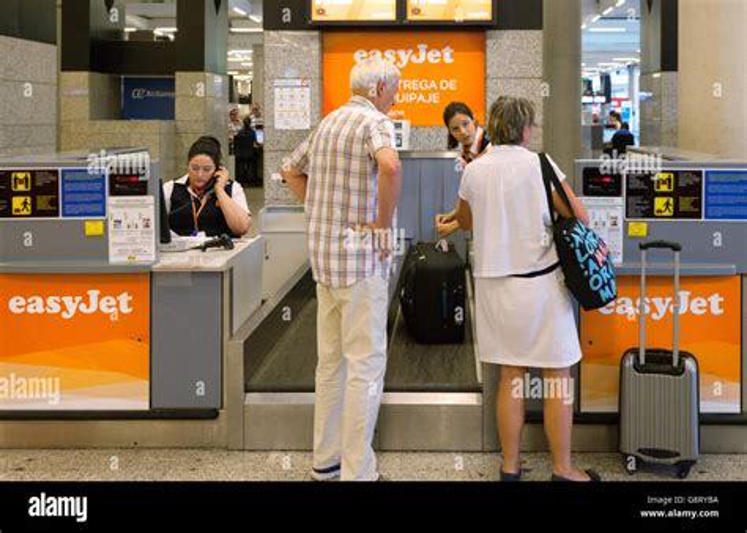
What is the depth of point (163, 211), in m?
5.10
